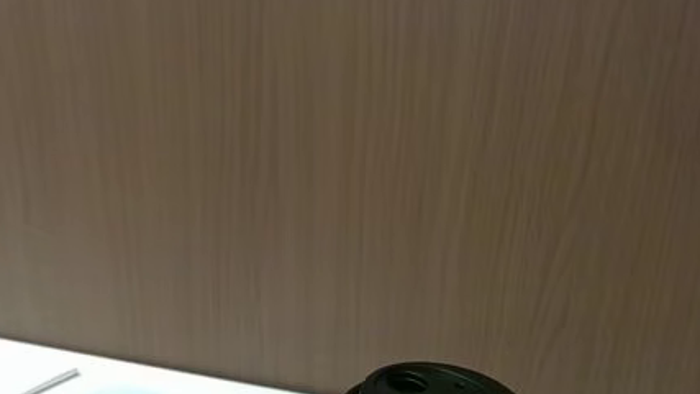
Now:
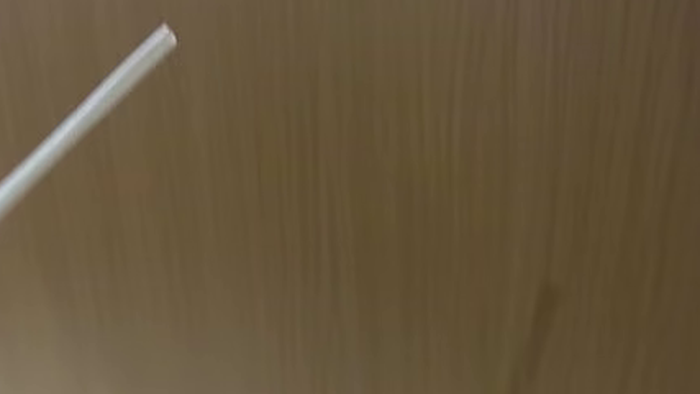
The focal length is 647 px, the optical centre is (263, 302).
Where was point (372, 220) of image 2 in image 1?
[312, 96]
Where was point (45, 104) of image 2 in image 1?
out of view
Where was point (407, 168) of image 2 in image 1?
[349, 40]
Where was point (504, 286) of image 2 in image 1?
[439, 166]
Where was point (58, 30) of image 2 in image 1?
out of view
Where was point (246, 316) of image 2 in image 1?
[180, 199]
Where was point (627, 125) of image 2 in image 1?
out of view
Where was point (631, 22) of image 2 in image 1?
out of view
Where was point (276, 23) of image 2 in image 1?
out of view
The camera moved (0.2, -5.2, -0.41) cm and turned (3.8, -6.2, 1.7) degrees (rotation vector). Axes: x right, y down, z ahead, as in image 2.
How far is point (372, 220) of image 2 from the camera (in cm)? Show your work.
In image 1: (312, 96)
Lens distortion: small
With the camera's turn undone = (312, 96) rotated by (-3.8, 6.2, -1.7) degrees = (376, 138)
Shift in y = 138 - 220 = -82 px
Pixels from centre = 138 - 302 = -164 px
Depth = (focal length * move down - pixels from centre * move ahead) / shift = (647 * (-5.2) - (-164) * (-0.41)) / (-82) = (-3364.4 - 67.24) / (-82) = -3431.64 / (-82) = 41.8 cm
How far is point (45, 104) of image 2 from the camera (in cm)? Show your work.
In image 1: out of view, so can't triangulate
Depth: about 48.8 cm
